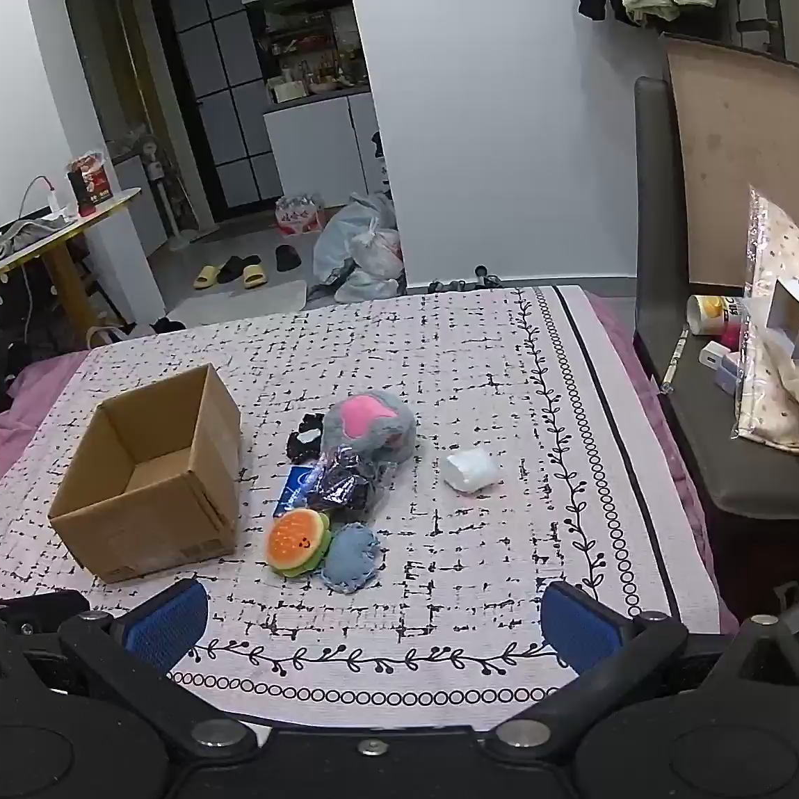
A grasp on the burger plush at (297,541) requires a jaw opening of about 5.1 centimetres.
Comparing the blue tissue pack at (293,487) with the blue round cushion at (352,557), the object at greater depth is the blue tissue pack.
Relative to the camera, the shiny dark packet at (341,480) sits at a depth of 45.5 centimetres.
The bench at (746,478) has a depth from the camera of 42.6 centimetres.
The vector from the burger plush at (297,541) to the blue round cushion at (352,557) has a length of 4.7 centimetres.
